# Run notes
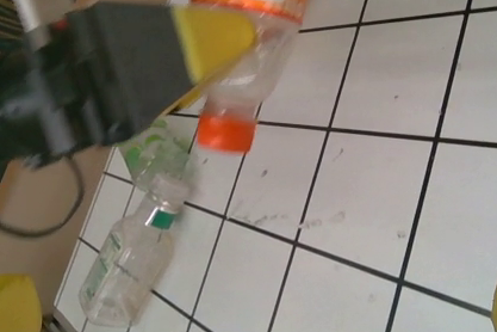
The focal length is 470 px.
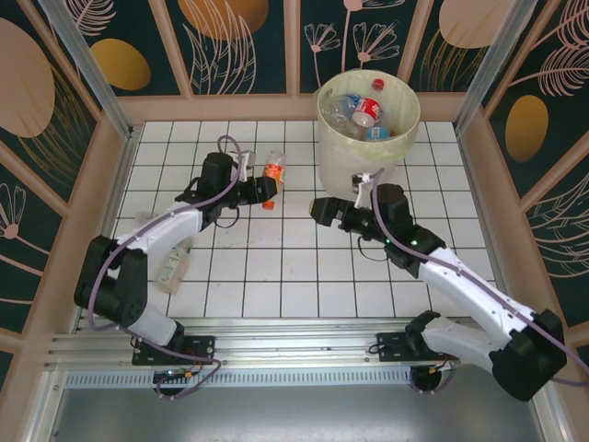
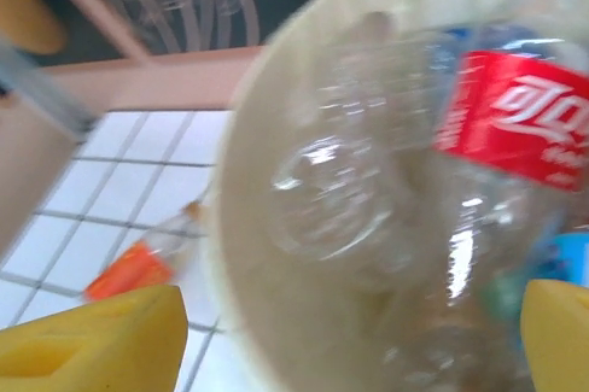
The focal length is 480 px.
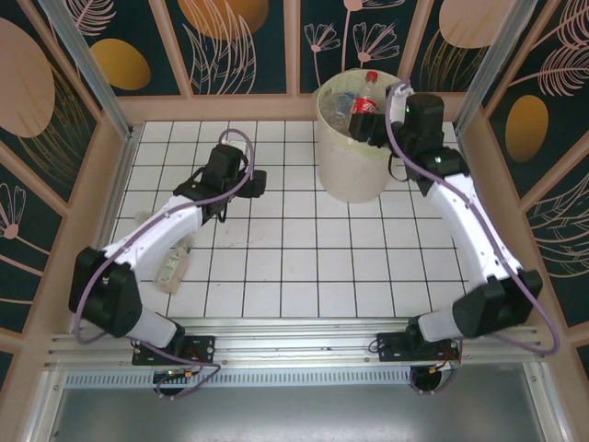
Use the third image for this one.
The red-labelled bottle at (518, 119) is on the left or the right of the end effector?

Right.

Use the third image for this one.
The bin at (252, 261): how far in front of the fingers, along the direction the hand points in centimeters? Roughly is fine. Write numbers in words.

Eight centimetres.

